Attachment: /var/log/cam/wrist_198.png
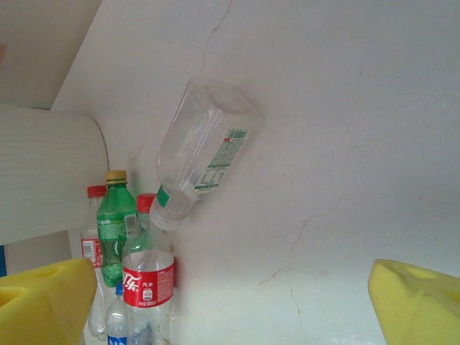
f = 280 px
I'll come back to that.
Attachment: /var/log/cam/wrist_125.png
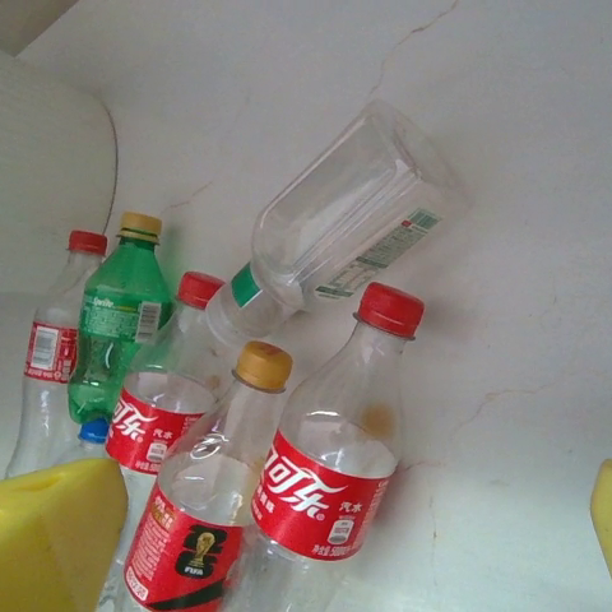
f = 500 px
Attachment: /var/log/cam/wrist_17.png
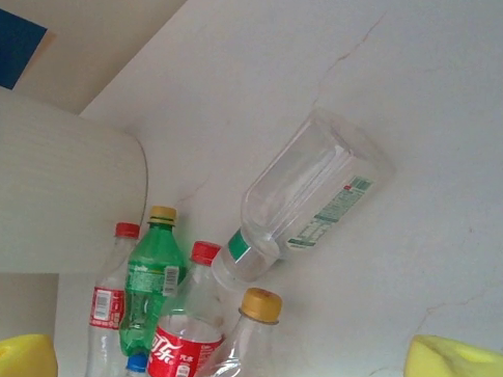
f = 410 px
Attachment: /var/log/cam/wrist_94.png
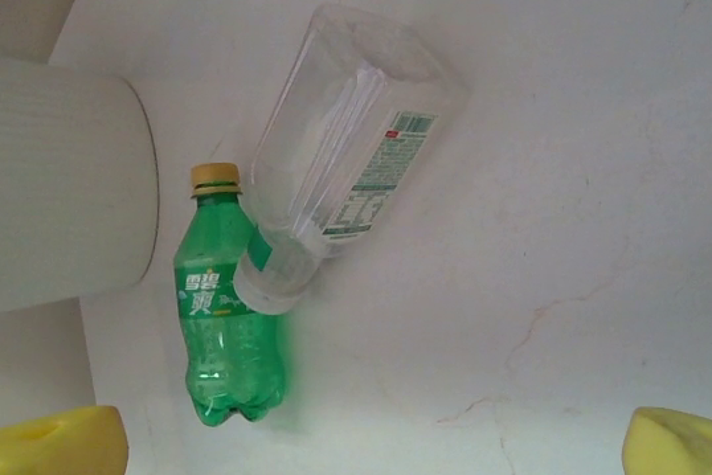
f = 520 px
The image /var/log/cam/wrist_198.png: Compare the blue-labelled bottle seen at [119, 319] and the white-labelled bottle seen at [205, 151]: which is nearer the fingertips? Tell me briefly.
closer: the white-labelled bottle
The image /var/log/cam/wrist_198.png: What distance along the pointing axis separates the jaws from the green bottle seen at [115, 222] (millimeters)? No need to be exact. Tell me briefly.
Roughly 240 mm.
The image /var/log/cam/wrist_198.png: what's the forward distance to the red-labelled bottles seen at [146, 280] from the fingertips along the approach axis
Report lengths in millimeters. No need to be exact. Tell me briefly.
Something like 164 mm.
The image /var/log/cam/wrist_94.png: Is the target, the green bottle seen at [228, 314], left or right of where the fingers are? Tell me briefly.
Hmm, left.
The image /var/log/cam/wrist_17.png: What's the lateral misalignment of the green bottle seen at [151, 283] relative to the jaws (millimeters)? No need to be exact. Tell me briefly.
Close to 80 mm left.
